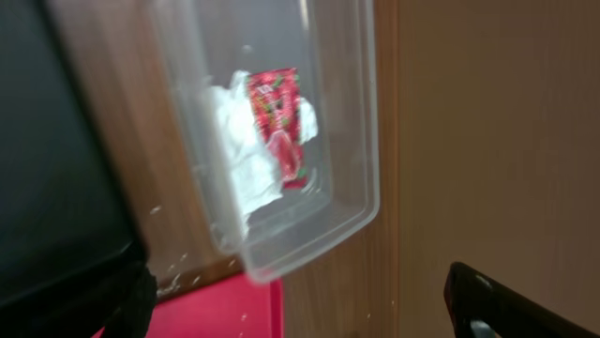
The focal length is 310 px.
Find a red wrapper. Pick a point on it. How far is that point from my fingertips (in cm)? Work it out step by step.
Where the fingertips would meet: at (297, 277), depth ≈ 9.5 cm
Red wrapper: at (272, 85), depth ≈ 32.3 cm
Forward = object depth - fingertip depth = 32.3 - 9.5 = 22.8 cm
Right of the fingertips ≈ -2.9 cm
Down from the fingertips ≈ -12.3 cm
Straight-line distance = sqrt(forward^2 + right^2 + down^2) = sqrt(22.8^2 + (-2.9)^2 + (-12.3)^2) = 26.1 cm
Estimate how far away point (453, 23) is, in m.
0.414
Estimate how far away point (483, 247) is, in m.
0.479
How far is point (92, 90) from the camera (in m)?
0.265
